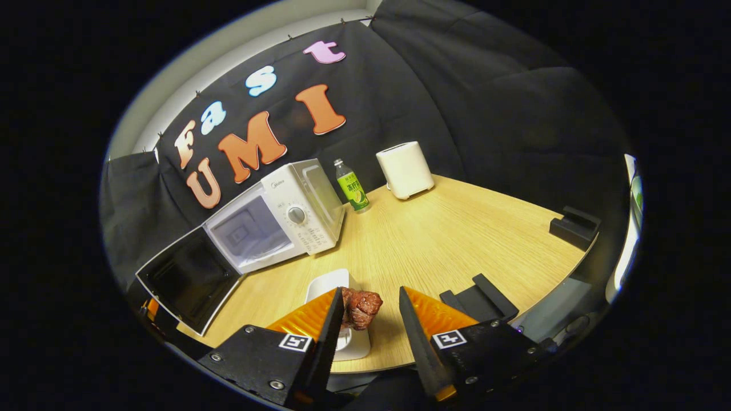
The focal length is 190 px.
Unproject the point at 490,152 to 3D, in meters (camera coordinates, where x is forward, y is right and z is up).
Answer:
(0.614, 0.533, 0.282)

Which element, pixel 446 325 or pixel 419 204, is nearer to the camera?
pixel 446 325

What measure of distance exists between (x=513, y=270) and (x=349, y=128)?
2.737ft

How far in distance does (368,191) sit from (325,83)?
67.0cm

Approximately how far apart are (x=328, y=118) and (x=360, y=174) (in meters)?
0.349

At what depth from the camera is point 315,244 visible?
417 mm

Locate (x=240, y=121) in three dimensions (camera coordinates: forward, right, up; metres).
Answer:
(0.670, -0.667, 0.533)

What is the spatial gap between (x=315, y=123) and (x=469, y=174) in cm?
80.8

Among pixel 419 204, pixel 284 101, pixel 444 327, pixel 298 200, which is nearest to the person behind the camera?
pixel 444 327

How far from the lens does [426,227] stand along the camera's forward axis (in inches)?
13.77

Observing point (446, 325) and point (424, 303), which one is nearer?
point (446, 325)

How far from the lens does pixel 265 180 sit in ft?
1.171

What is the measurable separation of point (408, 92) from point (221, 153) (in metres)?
1.047

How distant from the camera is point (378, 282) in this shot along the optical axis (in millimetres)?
260

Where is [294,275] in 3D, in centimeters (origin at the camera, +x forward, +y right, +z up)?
(39.1, -17.5, -17.9)

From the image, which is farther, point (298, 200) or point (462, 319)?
point (298, 200)

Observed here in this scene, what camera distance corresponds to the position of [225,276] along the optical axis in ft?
1.389

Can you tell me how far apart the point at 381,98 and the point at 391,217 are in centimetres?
67.5

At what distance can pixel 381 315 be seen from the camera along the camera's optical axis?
0.191m

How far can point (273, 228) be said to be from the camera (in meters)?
0.496

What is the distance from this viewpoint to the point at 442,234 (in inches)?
11.95

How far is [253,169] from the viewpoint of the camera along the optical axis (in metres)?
0.776

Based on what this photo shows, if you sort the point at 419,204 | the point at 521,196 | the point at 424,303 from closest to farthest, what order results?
the point at 424,303
the point at 419,204
the point at 521,196
